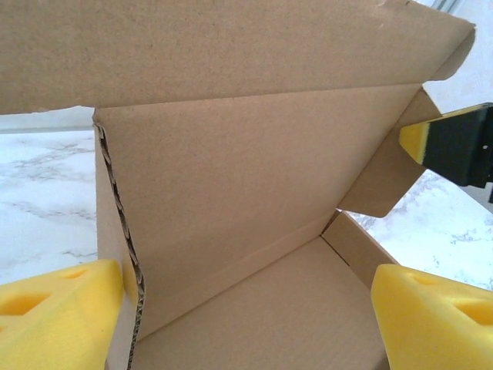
Query: How far in the gripper's pointing direction does the box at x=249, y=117 lie beyond the fingertips? Report lengths in centimeters.
Result: 5.5
Query: In its own camera frame, must the tool tip rise or drop to point straight at the box?
Result: up
